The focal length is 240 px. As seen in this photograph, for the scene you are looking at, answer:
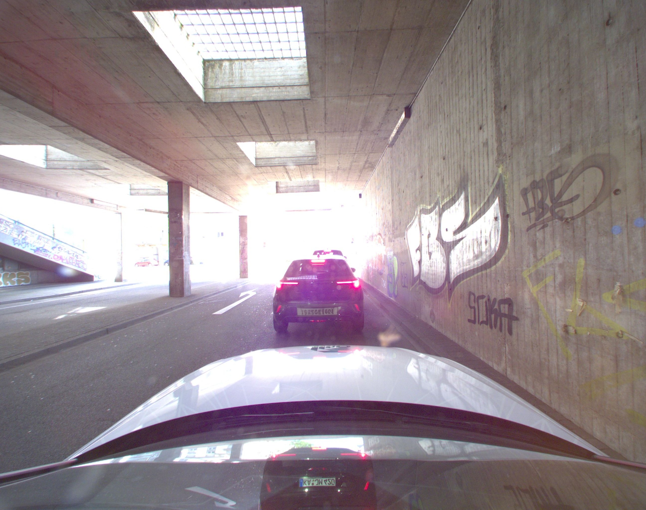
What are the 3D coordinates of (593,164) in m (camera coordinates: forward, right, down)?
(1.84, 2.03, -0.67)

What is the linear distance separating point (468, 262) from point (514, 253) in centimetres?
85

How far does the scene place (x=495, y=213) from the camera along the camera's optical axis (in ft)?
9.59

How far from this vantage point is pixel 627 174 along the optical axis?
164cm

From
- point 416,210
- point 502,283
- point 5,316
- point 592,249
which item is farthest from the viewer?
point 5,316

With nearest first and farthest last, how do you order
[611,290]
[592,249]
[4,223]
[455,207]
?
1. [611,290]
2. [592,249]
3. [455,207]
4. [4,223]

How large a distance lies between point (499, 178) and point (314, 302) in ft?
11.0

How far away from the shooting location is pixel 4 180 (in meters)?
9.97

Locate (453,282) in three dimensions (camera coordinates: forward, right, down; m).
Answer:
(3.93, 2.05, 0.46)

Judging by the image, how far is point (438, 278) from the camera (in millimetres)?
4435

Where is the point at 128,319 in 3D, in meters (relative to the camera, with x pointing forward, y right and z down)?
(5.50, -4.53, 1.48)

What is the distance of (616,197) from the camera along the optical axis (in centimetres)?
171

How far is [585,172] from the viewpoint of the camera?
1.91 m

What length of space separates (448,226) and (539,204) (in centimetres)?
174

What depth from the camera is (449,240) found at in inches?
158

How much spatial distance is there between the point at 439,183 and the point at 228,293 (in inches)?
333

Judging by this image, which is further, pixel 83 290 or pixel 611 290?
pixel 83 290

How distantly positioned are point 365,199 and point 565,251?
10.4 m

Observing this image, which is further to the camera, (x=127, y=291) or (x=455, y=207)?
(x=127, y=291)

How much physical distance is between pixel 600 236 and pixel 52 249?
67.5 ft

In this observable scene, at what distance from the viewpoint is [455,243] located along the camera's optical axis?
3786 mm

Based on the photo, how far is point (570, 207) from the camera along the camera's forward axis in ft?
6.69

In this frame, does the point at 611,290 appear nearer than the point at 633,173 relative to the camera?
No
